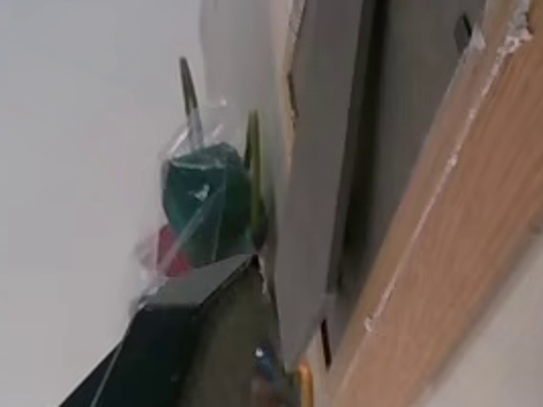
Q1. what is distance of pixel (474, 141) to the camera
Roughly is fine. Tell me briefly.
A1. Looks like 105 mm.

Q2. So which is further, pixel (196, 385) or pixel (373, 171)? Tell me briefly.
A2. Pixel (373, 171) is more distant.

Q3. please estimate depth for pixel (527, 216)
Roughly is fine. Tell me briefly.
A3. Roughly 126 mm.

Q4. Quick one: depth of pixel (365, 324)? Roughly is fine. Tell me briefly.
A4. Around 160 mm.

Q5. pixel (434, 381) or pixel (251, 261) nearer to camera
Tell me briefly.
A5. Pretty sure it's pixel (251, 261).

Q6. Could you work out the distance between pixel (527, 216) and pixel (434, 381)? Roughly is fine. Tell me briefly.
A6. I'd say 74 mm.

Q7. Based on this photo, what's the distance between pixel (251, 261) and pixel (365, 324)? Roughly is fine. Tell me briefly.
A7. Estimated: 63 mm.

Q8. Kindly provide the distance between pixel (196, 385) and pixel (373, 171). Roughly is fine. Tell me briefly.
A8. That's roughly 97 mm.

